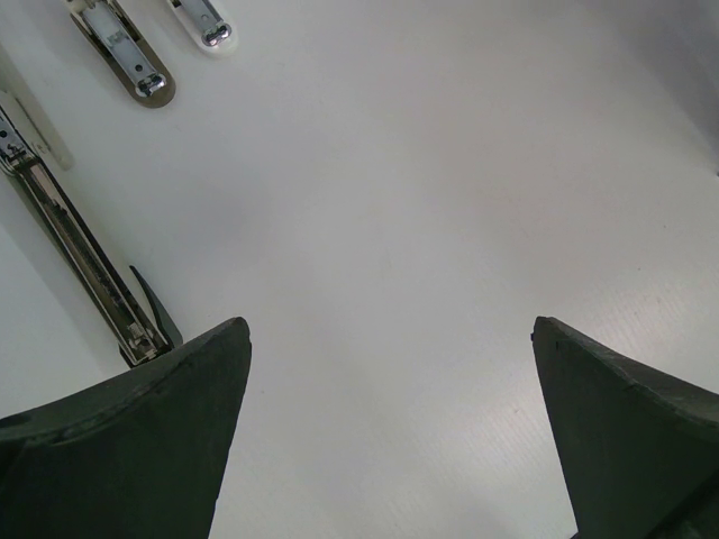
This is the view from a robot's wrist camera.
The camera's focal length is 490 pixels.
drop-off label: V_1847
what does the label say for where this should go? the drop-off label says V_1847.
0.08 meters forward along the gripper axis — would that still leave it short of the metal rail at [52, 208]? Write 1 for yes and 0 for no. 1
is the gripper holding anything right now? no, nothing between the fingers
How far to the left or right of where the gripper is pointing is the metal rail at [52, 208]? I need it in m. A rough figure will do. Reply in plain English. From here, 0.20 meters left.
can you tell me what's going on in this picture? two dark gripper fingers are open over a pale, mostly empty surface. a few long, narrow items with metal parts, which look like staplers, sit along the left side and top left. nothing is being gripped.
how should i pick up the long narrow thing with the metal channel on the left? gently, by its long sides
